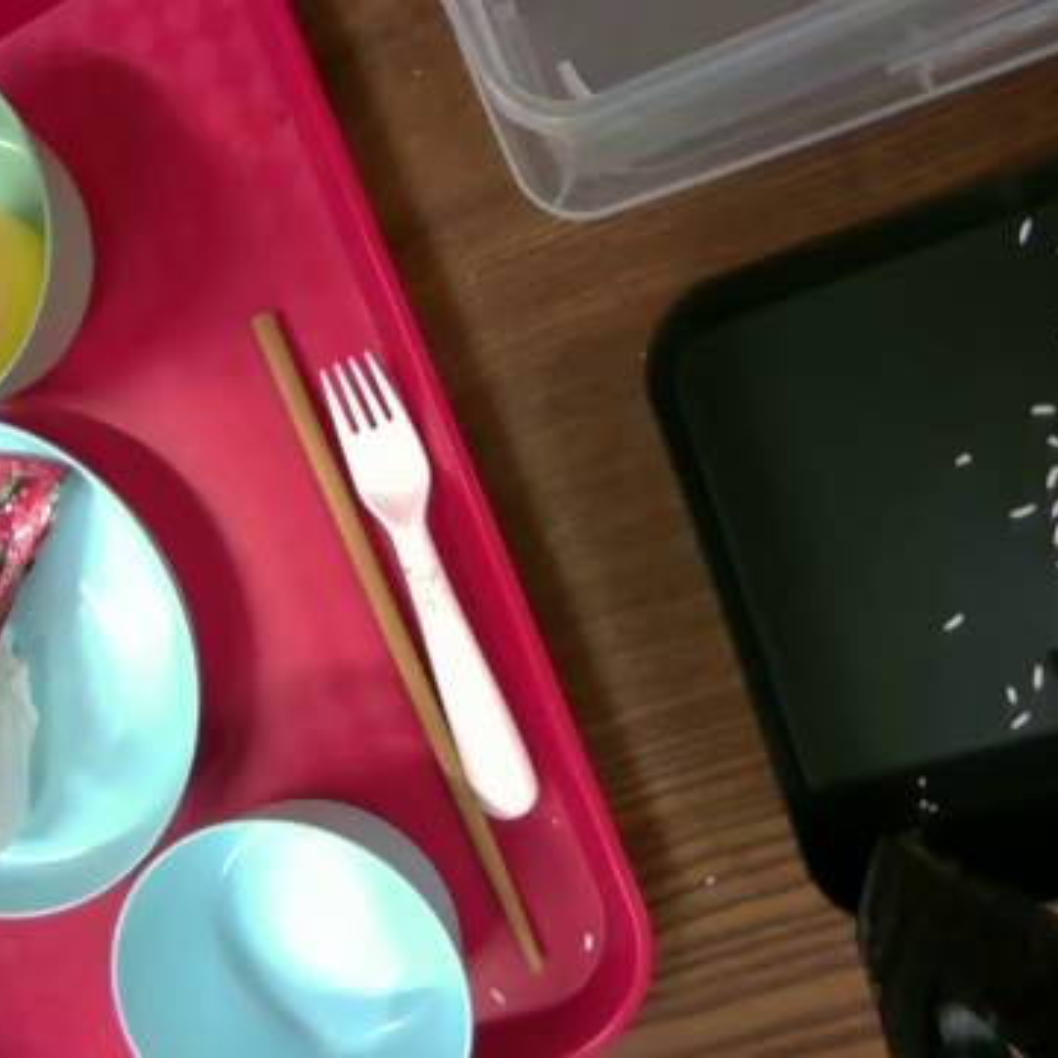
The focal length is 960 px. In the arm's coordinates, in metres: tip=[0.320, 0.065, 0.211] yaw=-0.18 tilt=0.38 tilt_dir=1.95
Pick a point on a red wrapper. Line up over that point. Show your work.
Red wrapper: pixel (4, 486)
Spot straight below the gripper: (547, 563)
Error right in the image ≈ -0.189 m
Error up in the image ≈ 0.023 m
Image right, in the arm's axes = (cos(yaw), sin(yaw)) = (cos(-0.18), sin(-0.18)) = (0.984, -0.179)
Image up, in the arm's axes = (-sin(yaw), cos(yaw)) = (0.179, 0.984)
Move = error right × image right + error up × image up = -0.189 × (0.984, -0.179) + 0.023 × (0.179, 0.984) = (-0.182, 0.056) m
Target = tip + move = (0.320, 0.065) + (-0.182, 0.056) = (0.138, 0.121) m
Distance to move = √((-0.182)² + 0.056²) = 0.190 m
Lined up before the move (within 0.02 m)? 0.190 ≥ 0.02, so no
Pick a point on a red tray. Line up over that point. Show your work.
Red tray: pixel (160, 86)
Spot straight below the gripper: (547, 563)
Error right in the image ≈ -0.131 m
Error up in the image ≈ 0.157 m
Image right, in the arm's axes = (cos(yaw), sin(yaw)) = (cos(-0.18), sin(-0.18)) = (0.984, -0.179)
Image up, in the arm's axes = (-sin(yaw), cos(yaw)) = (0.179, 0.984)
Move = error right × image right + error up × image up = -0.131 × (0.984, -0.179) + 0.157 × (0.179, 0.984) = (-0.101, 0.178) m
Target = tip + move = (0.320, 0.065) + (-0.101, 0.178) = (0.219, 0.243) m
Distance to move = √((-0.101)² + 0.178²) = 0.205 m
Lined up before the move (within 0.02 m)? 0.205 ≥ 0.02, so no
